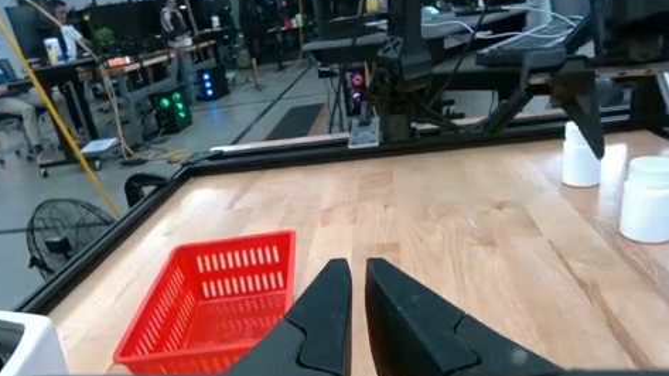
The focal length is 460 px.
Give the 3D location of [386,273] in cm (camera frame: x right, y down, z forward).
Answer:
(1.1, 1.8, 9.5)

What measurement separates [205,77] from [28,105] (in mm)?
1607

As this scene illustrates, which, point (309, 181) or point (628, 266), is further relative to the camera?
point (309, 181)

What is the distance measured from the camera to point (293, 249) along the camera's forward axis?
14.76 inches

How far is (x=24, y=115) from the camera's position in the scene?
12.917 ft

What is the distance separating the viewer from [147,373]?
0.273m

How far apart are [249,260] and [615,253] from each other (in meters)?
0.319

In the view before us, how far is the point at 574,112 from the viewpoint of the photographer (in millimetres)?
423

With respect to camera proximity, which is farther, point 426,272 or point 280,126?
point 280,126

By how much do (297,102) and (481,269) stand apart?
3718mm

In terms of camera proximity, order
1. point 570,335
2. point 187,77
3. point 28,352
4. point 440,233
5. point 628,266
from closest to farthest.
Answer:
point 28,352
point 570,335
point 628,266
point 440,233
point 187,77

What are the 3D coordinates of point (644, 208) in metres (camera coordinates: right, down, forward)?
(0.269, 0.018, 0.410)

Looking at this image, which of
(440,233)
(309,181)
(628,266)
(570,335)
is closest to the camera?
(570,335)

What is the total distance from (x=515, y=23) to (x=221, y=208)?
3.541ft

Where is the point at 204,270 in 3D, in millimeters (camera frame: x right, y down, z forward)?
(-117, 74, 402)

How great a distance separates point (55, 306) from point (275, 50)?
4.558 m

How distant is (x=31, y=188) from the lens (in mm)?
3638

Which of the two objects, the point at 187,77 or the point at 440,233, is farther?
the point at 187,77

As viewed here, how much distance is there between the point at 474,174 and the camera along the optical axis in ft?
2.027

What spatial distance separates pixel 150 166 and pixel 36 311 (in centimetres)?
329.8

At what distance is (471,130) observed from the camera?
72.8cm

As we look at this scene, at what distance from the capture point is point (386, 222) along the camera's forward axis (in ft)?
1.718

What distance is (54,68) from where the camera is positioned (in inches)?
142.72
